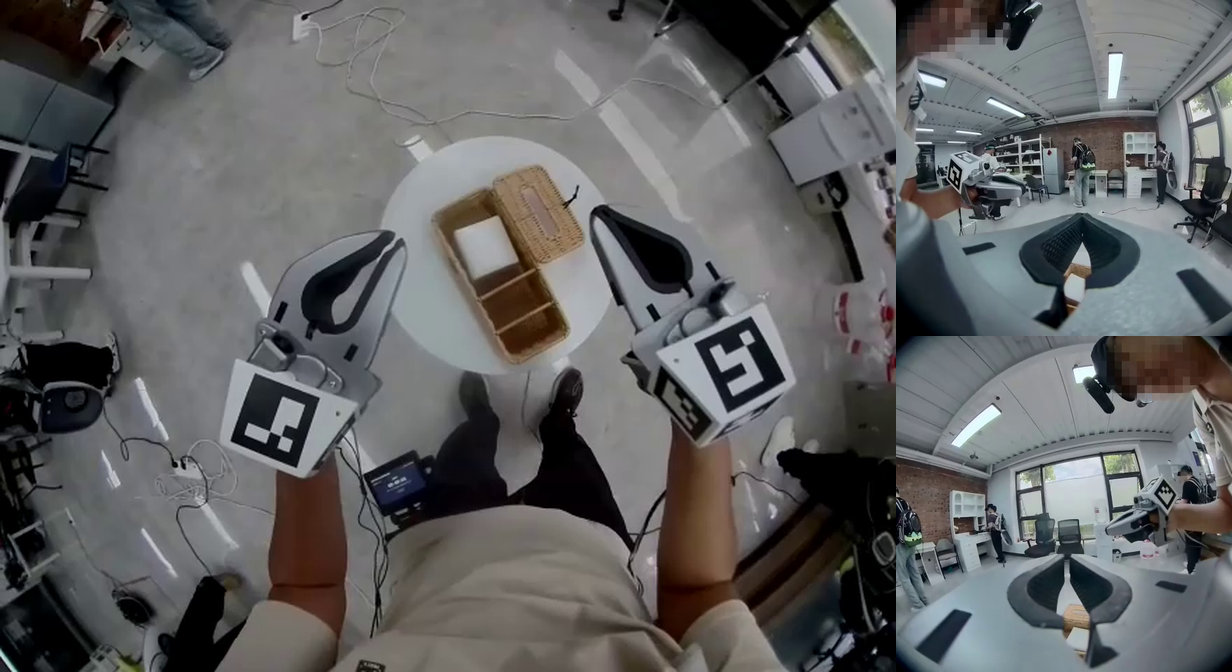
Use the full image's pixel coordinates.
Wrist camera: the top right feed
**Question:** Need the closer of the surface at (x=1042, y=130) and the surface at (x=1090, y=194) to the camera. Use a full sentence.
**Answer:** Looking at the surface at (x=1042, y=130) and the surface at (x=1090, y=194), the camera sits closer to the surface at (x=1090, y=194).

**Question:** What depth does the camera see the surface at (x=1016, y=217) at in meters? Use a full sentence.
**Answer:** The surface at (x=1016, y=217) sits 2.04 meters from the camera.

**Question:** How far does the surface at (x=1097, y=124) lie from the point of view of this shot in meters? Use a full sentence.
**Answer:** Seen from the camera, the surface at (x=1097, y=124) lies at a depth of 3.14 meters.

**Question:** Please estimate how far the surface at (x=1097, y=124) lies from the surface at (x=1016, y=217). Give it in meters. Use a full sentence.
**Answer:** As the crow flies, the surface at (x=1097, y=124) to the surface at (x=1016, y=217) is 3.60 meters.

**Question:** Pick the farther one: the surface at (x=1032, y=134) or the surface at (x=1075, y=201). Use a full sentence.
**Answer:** From the camera's viewpoint, the farther of the surface at (x=1032, y=134) and the surface at (x=1075, y=201) is the surface at (x=1032, y=134).

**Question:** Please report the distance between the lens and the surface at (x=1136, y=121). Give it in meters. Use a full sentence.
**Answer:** The camera sees the surface at (x=1136, y=121) at a depth of 2.59 meters.

